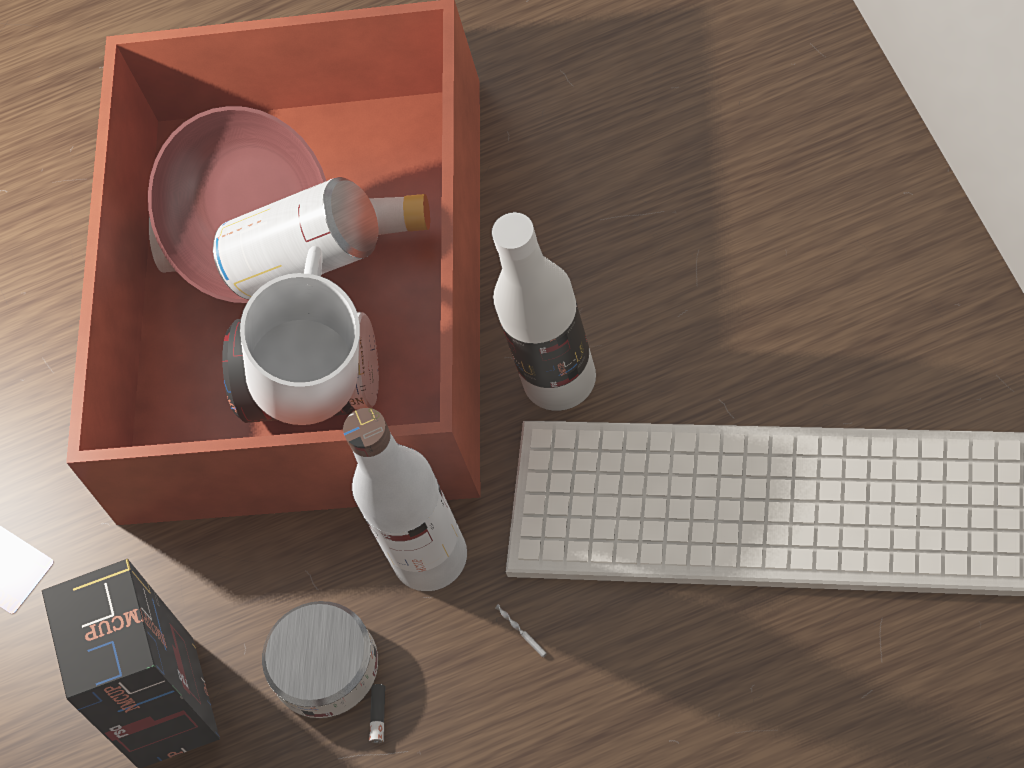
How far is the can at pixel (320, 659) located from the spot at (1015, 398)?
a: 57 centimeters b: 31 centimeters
a: 57 centimeters

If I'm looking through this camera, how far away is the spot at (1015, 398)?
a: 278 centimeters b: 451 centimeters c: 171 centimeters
c: 171 centimeters

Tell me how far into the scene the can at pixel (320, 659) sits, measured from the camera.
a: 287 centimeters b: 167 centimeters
b: 167 centimeters

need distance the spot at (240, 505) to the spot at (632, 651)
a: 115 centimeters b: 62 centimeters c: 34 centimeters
c: 34 centimeters

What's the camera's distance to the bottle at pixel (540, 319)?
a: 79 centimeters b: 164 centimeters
b: 164 centimeters

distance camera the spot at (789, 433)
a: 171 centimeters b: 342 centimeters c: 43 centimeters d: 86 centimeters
a: 171 centimeters

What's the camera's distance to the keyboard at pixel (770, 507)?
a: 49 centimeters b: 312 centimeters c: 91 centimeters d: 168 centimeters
d: 168 centimeters

